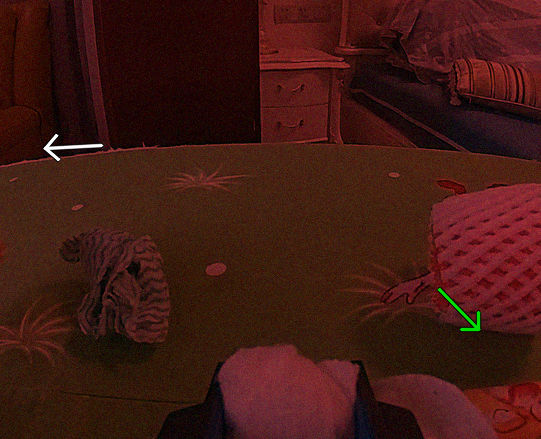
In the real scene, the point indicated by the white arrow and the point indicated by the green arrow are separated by 1.51 meters, point to point.
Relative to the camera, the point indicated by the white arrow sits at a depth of 1.34 meters.
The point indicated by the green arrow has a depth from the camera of 0.18 meters.
